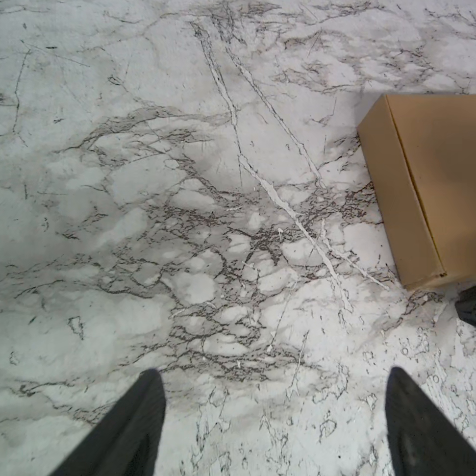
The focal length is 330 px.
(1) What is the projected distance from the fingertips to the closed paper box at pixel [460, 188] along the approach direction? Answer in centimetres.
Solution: 17.5 centimetres forward.
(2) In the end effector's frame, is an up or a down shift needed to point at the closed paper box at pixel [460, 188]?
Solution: Shift down.
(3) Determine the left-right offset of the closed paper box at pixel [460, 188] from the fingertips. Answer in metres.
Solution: About 0.152 metres to the right, I think.
